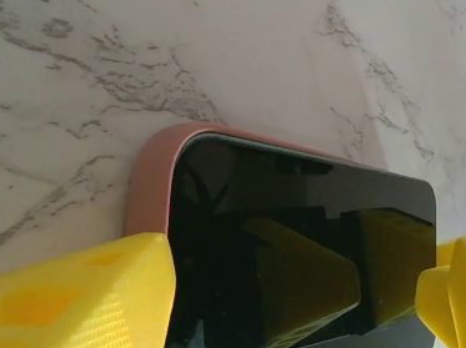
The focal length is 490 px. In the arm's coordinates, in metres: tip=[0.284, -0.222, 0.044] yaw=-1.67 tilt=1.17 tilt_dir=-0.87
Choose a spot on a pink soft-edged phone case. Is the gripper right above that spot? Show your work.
Pink soft-edged phone case: pixel (146, 215)
Where the gripper would land: (215, 254)
Error right in the image ≈ -0.015 m
Error up in the image ≈ 0.009 m
Image right, in the arm's axes = (cos(yaw), sin(yaw)) = (cos(-1.67), sin(-1.67)) = (-0.099, -0.995)
Image up, in the arm's axes = (-sin(yaw), cos(yaw)) = (0.995, -0.099)
Move = error right · image right + error up · image up = -0.015 · (-0.099, -0.995) + 0.009 · (0.995, -0.099) = (0.010, 0.014) m
Goal = tip + move = (0.284, -0.222) + (0.010, 0.014) = (0.294, -0.208) m
Distance to move = √(0.010² + 0.014²) = 0.017 m
Lined up (within 0.02 m)? 0.017 < 0.02, so yes
